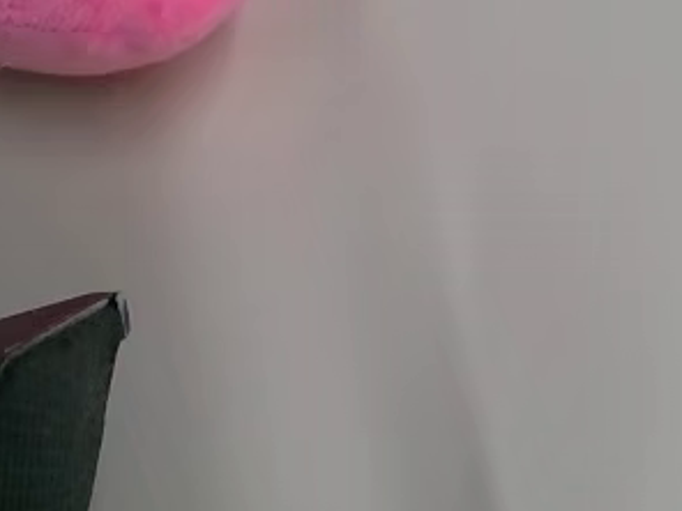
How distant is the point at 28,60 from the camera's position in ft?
0.568

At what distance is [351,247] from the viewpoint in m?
0.199

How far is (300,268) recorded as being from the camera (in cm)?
19.6

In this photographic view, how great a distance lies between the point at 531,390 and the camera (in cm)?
18.5

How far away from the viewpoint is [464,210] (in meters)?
0.203

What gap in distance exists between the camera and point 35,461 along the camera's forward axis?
0.257ft

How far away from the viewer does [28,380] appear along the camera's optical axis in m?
0.078

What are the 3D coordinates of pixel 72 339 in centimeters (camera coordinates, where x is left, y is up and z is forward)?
(2.6, -0.8, 8.9)

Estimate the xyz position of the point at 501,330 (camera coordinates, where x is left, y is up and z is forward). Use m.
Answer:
(-0.034, -0.016, 0.191)

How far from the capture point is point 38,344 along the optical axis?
80 mm

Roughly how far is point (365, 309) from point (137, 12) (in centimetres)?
7.4

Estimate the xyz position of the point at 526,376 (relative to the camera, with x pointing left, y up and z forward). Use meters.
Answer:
(-0.038, -0.025, 0.186)

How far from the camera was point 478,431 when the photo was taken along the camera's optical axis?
0.182 meters
